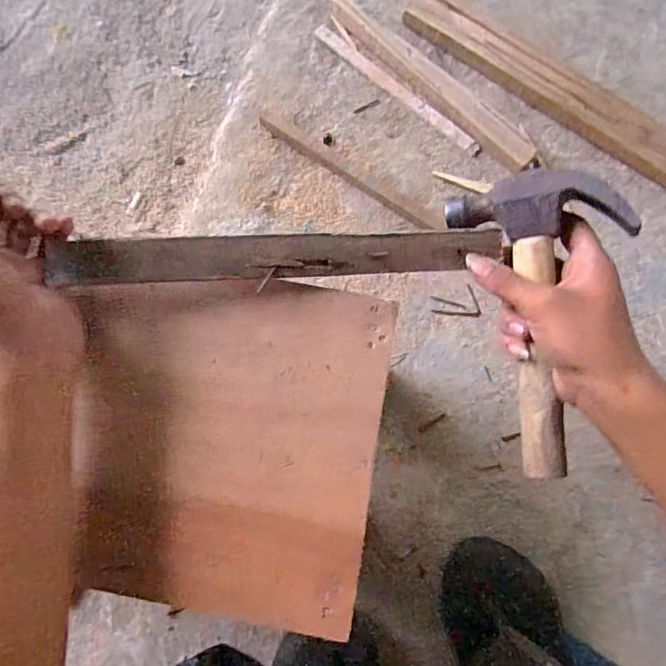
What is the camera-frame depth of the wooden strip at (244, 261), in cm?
35.4
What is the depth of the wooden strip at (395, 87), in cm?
65.6
